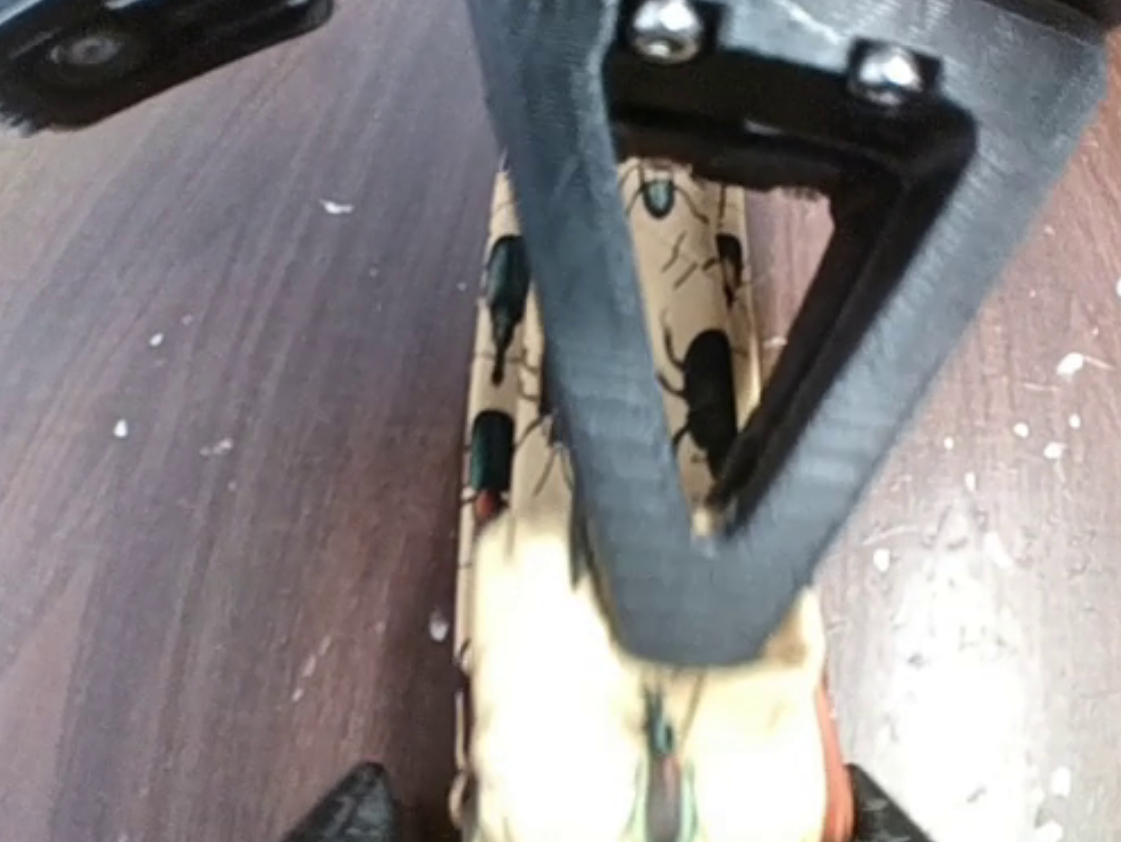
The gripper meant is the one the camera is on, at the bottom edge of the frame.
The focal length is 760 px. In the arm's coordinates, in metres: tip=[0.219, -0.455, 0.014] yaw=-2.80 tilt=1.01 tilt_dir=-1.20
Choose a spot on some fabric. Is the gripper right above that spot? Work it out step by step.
Fabric: pixel (634, 797)
Going straight down, the gripper lands at: (608, 809)
Gap right in the image ≈ 0.003 m
Gap up in the image ≈ -0.001 m
Image right, in the arm's axes = (cos(yaw), sin(yaw)) = (cos(-2.80), sin(-2.80)) = (-0.942, -0.335)
Image up, in the arm's axes = (-sin(yaw), cos(yaw)) = (0.335, -0.942)
Move = gap right * image right + gap up * image up = 0.003 * (-0.942, -0.335) + (-0.001) * (0.335, -0.942) = (-0.003, 0.000) m
New position = tip + move = (0.219, -0.455) + (-0.003, 0.000) = (0.216, -0.455) m
Length of the move = sqrt((-0.003)^2 + 0.000^2) = 0.003 m
Lined up (within 0.02 m)? 0.003 < 0.02, so yes
